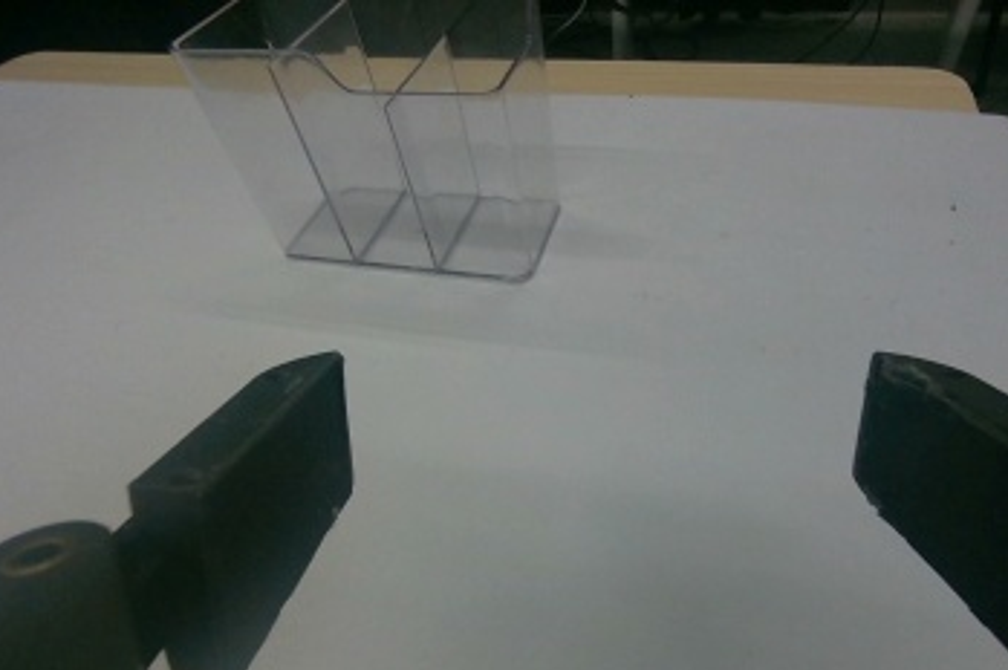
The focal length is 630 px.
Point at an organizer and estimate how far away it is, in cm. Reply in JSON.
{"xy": [374, 99], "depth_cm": 21.9}
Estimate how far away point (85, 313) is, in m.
0.290
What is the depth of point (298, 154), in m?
0.249
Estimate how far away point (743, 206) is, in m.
0.290
